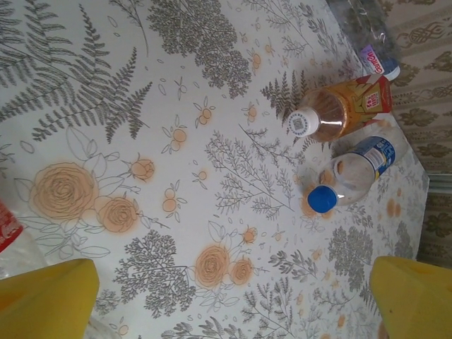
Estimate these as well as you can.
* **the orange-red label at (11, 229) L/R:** left
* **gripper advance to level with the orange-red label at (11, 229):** 37 mm
